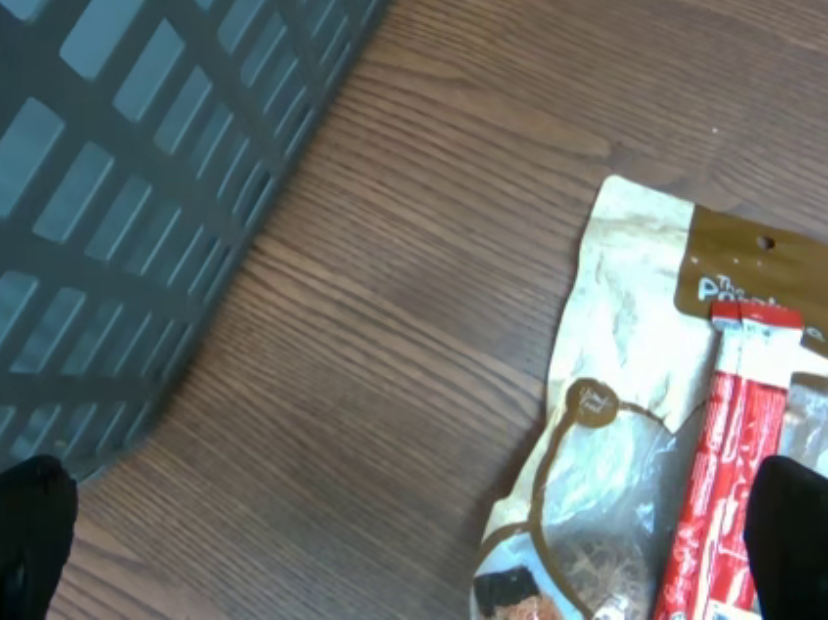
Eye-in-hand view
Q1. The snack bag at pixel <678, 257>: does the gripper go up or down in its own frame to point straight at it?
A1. down

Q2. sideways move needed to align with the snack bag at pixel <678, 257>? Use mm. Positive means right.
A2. 128

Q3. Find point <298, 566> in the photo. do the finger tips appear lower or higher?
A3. higher

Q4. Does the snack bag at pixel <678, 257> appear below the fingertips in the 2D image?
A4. no

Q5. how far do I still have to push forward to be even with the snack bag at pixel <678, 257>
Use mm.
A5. 194

